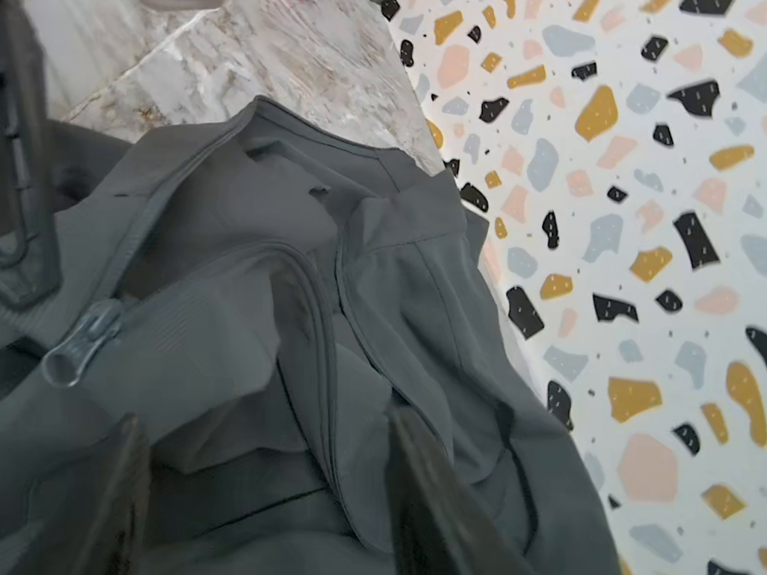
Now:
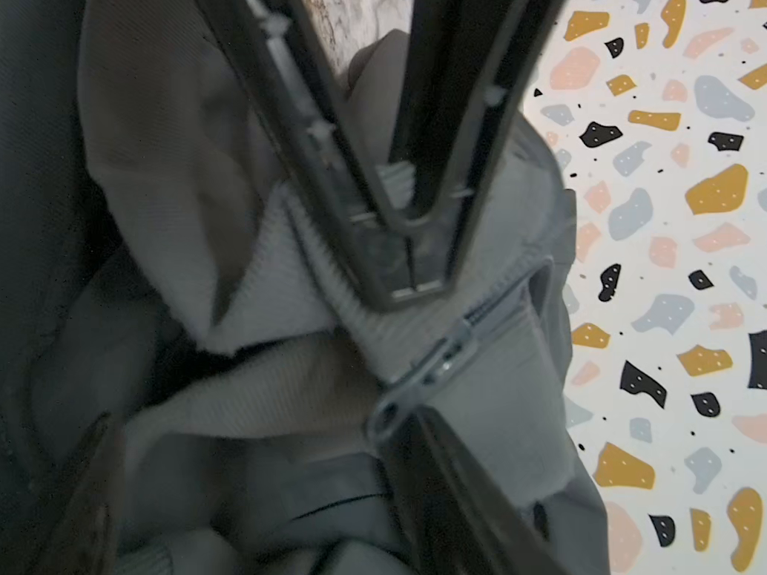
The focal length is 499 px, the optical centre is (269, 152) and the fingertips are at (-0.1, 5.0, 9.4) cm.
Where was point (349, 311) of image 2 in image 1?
[10, 318]
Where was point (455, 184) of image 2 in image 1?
[29, 231]
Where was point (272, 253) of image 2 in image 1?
out of view
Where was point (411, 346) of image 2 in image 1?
[58, 322]
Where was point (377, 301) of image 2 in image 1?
[16, 305]
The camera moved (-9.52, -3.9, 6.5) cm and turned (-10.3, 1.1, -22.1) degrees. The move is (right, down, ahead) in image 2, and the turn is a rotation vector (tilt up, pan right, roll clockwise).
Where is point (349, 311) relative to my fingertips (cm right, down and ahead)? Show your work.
Same point in image 1: (10, 318)
Lens distortion: small
With the camera's turn undone = (10, 318) rotated by (10.3, -1.1, 22.1) degrees = (-22, 118)
Parallax in x = -22 - 349 = -371 px
Pixels from centre = -22 - 269 = -291 px
Depth = (focal length * move right - pixels from centre * move ahead) / parallax = (499 * (-9.52) - (-291) * 6.5) / (-371) = (-4750.48 - (-1891.5)) / (-371) = -2858.98 / (-371) = 7.7 cm
Right of the camera ≈ 1.2 cm
Down from the camera ≈ 2.3 cm
From the fingertips = (right, down, depth) - fingertips = (1.2, 2.3, 7.7) - (-0.1, 5.0, 9.4) = (1.3, -2.7, -1.7) cm
Between the fingers? no
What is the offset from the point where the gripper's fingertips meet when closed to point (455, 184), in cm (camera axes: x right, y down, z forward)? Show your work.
Same point in image 1: (29, 231)
Lens distortion: small
With the camera's turn undone = (29, 231) rotated by (10.3, -1.1, 22.1) degrees = (21, 44)
Parallax in x = 21 - 455 = -434 px
Pixels from centre = 21 - 269 = -248 px
Depth = (focal length * move right - pixels from centre * move ahead) / parallax = (499 * (-9.52) - (-248) * 6.5) / (-434) = (-4750.48 - (-1612)) / (-434) = -3138.48 / (-434) = 7.2 cm
Right of the camera = (x - centre x) * depth / focal length = (455 - 269) * 7.2 / 499 = 2.7 cm
Down from the camera = (y - centre y) * depth / focal length = (184 - 152) * 7.2 / 499 = 0.5 cm
From the fingertips = (right, down, depth) - fingertips = (2.7, 0.5, 7.2) - (-0.1, 5.0, 9.4) = (2.8, -4.5, -2.2) cm
Between the fingers? no
